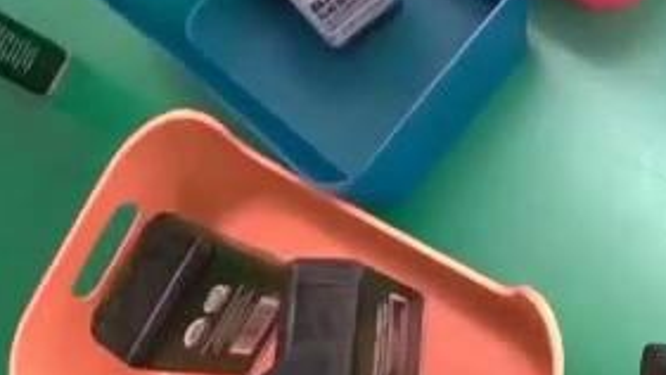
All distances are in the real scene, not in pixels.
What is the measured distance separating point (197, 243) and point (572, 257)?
158 mm

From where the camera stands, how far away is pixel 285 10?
0.42 meters

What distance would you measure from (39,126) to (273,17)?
0.15 meters

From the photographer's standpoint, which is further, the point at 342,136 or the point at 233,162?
the point at 342,136

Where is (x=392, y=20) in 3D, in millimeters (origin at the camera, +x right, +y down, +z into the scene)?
(31, -83, 390)

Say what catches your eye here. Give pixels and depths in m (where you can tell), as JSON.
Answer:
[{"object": "blue tray", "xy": [437, 72]}, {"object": "salmon tray", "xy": [77, 264], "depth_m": 0.335}]

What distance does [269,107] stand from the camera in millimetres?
403

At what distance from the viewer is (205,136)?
33.4 centimetres

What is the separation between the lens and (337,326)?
268 millimetres

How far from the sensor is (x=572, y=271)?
1.066ft

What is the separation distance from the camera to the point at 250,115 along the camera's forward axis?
36.0cm

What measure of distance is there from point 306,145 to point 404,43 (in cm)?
6.9

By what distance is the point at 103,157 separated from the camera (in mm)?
441

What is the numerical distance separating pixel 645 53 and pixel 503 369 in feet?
0.51

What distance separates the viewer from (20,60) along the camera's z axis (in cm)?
44.0

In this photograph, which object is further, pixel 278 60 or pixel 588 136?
pixel 278 60

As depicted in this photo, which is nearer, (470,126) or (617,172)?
(617,172)

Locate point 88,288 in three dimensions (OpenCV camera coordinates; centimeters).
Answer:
(-11.0, 4.6, 36.1)
